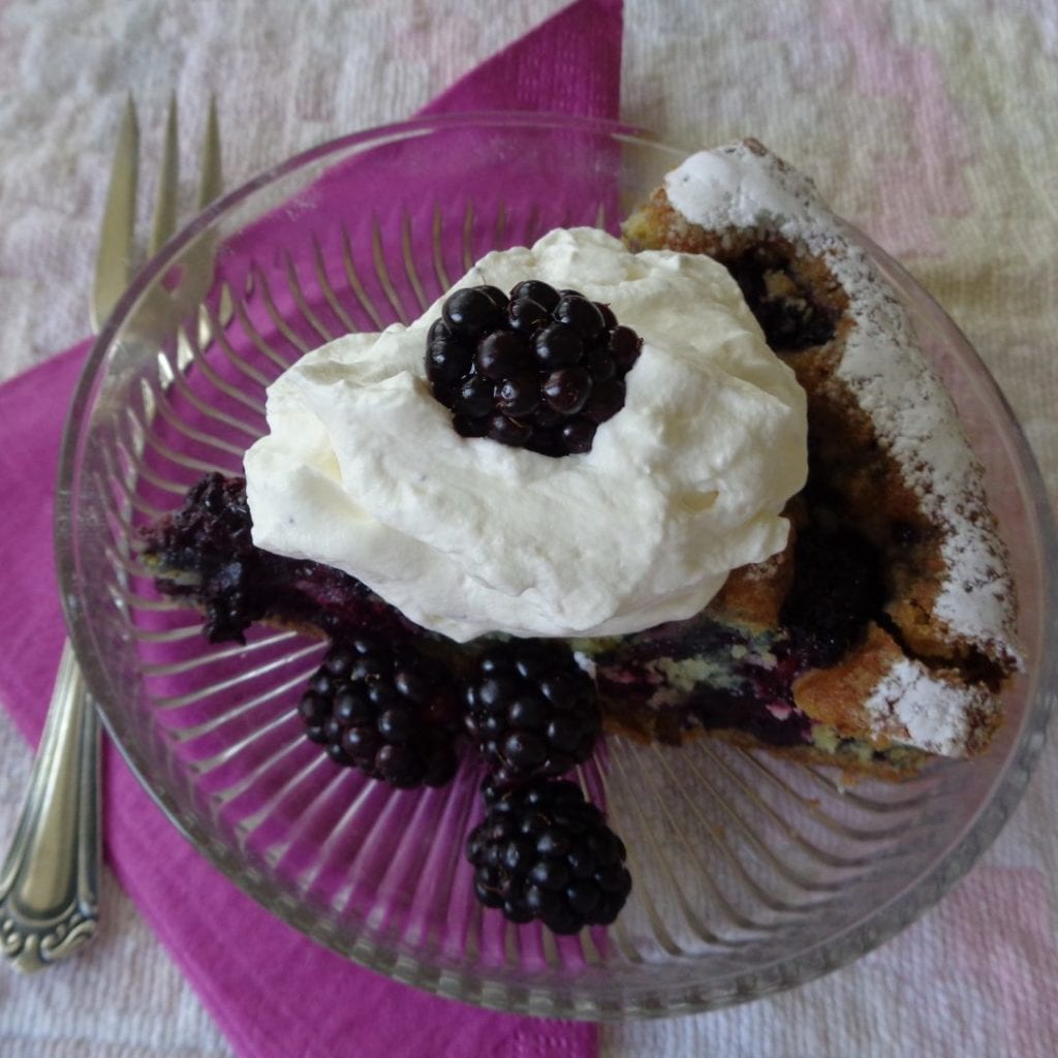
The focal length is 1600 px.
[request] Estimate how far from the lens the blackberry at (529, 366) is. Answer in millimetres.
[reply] 198mm.
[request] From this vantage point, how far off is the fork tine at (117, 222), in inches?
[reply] 11.6in.
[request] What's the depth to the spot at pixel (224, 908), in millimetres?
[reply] 248mm.
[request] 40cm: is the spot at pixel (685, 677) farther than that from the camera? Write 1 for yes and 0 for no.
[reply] 0
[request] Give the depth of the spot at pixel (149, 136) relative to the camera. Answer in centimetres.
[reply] 31.3cm.
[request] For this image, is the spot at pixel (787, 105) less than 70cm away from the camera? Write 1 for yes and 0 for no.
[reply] 1
